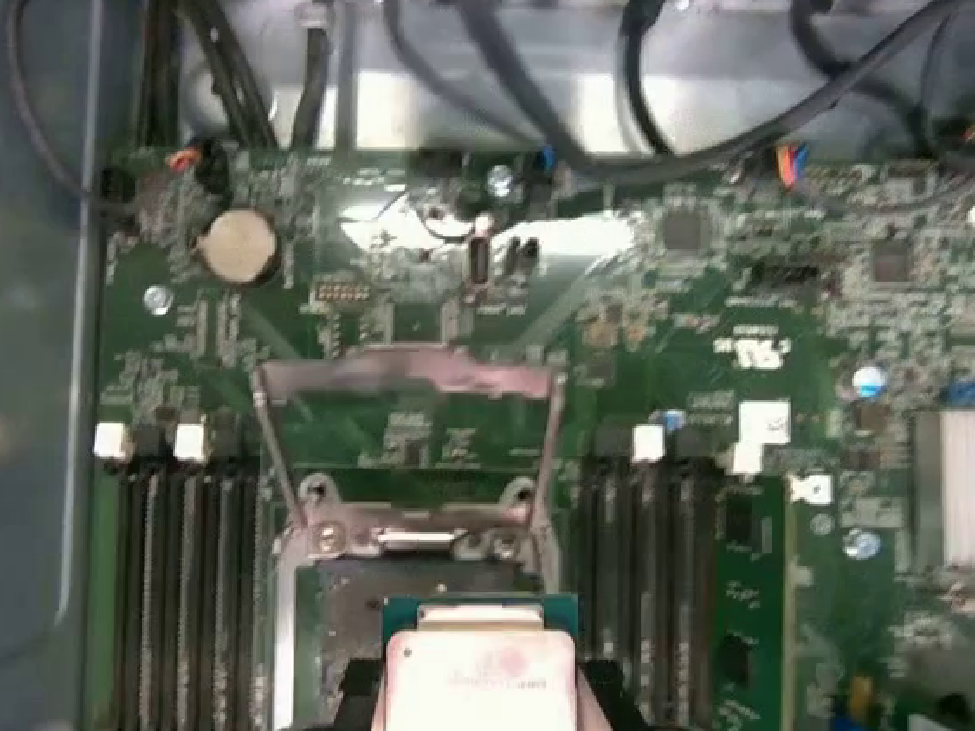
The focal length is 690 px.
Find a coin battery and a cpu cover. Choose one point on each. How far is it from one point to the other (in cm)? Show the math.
Coin battery: pixel (238, 245), depth ~ 18.6 cm
Cpu cover: pixel (409, 366), depth ~ 18.8 cm
Difference in the image plane ~ 5.7 cm
Depth difference = 18.8 - 18.6 = 0.2 cm
Total distance = sqrt(difference in the image plane**2 + depth difference**2) = sqrt(5.7**2 + 0.2**2) = 5.7 cm
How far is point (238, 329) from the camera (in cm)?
19.0
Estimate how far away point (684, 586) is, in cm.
18.2
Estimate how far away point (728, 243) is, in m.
0.191
